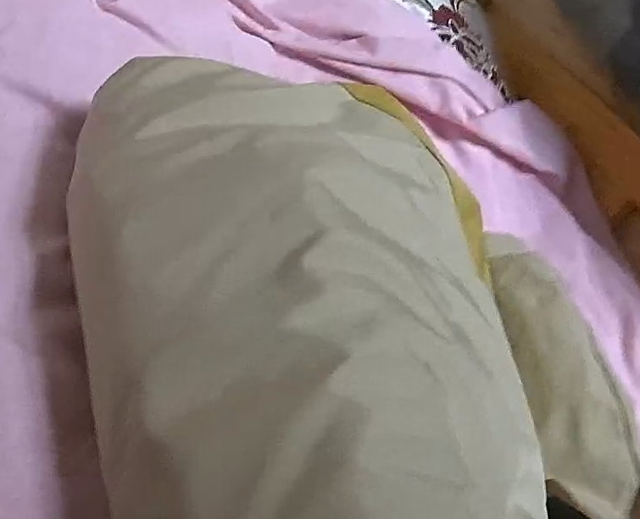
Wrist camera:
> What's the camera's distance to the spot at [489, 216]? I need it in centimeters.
42.2 cm
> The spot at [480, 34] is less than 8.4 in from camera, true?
no
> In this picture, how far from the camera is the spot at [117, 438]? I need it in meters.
0.132 m
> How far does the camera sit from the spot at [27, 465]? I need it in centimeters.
13.7 cm
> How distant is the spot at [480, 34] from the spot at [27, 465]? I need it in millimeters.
513 mm
